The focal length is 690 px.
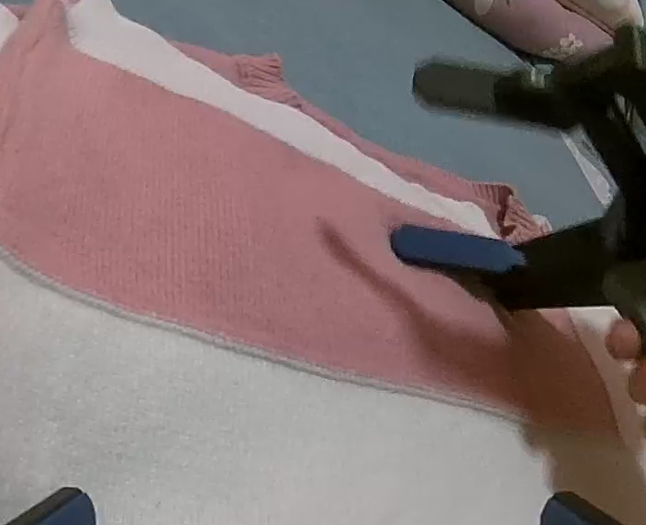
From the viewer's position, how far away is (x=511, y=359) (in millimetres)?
293

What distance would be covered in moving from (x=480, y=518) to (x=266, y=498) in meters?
0.087

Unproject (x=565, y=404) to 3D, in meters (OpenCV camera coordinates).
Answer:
(0.113, 0.064, 0.299)

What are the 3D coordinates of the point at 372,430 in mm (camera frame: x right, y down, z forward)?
(16, 54, 215)

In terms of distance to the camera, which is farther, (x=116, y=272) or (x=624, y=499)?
(x=624, y=499)

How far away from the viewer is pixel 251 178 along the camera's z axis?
0.249 metres

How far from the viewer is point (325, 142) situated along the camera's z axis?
321 millimetres

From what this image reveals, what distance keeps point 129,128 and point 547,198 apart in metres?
0.400

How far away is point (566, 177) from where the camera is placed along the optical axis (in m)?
0.631

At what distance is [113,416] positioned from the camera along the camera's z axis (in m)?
0.157

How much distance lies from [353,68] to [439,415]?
11.42 inches

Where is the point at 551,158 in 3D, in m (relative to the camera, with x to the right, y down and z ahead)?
(0.222, -0.105, 0.640)

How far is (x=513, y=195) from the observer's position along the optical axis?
17.53 inches

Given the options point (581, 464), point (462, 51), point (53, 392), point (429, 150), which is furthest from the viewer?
point (462, 51)

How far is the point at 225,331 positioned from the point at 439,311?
0.377ft

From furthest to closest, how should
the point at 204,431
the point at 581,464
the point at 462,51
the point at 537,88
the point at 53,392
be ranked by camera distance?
1. the point at 462,51
2. the point at 581,464
3. the point at 537,88
4. the point at 204,431
5. the point at 53,392

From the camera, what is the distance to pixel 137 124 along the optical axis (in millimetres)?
227

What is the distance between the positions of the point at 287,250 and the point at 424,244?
0.252 feet

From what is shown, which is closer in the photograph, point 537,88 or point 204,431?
point 204,431

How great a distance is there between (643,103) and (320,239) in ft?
0.410

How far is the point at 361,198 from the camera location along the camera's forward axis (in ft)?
0.976

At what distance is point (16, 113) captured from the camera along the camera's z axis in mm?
187

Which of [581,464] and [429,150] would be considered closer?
[581,464]
